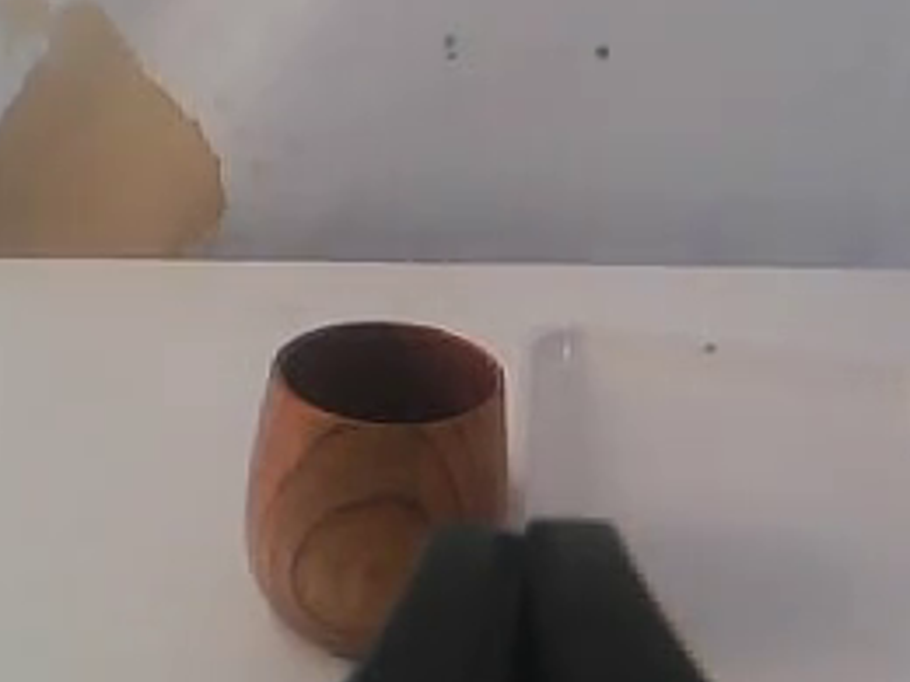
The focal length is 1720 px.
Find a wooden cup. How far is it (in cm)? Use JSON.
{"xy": [323, 501], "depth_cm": 39.7}
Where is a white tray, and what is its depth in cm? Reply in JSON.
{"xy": [820, 515], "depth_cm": 49.7}
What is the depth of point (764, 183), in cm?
67.9
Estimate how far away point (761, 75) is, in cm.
66.1
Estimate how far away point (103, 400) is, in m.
0.526
